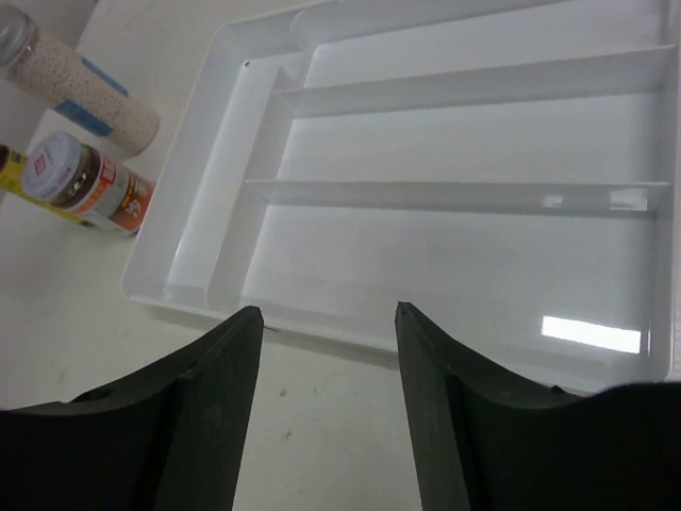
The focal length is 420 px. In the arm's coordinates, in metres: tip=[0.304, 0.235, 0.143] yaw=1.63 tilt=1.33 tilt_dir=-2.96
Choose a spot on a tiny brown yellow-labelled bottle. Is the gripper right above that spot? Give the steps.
Tiny brown yellow-labelled bottle: at (13, 162)
Spot straight below the gripper: (426, 366)
Gap right in the image ≈ -0.329 m
Gap up in the image ≈ 0.192 m
Image right, in the arm's axes = (cos(yaw), sin(yaw)) = (cos(1.63), sin(1.63)) = (-0.059, 0.998)
Image up, in the arm's axes = (-sin(yaw), cos(yaw)) = (-0.998, -0.059)
Move = gap right × image right + gap up × image up = -0.329 × (-0.059, 0.998) + 0.192 × (-0.998, -0.059) = (-0.172, -0.340) m
Goal = tip + move = (0.304, 0.235) + (-0.172, -0.340) = (0.132, -0.105) m
Distance to move = √((-0.172)² + (-0.340)²) = 0.381 m
Lined up (within 0.02 m)? 0.381 ≥ 0.02, so no
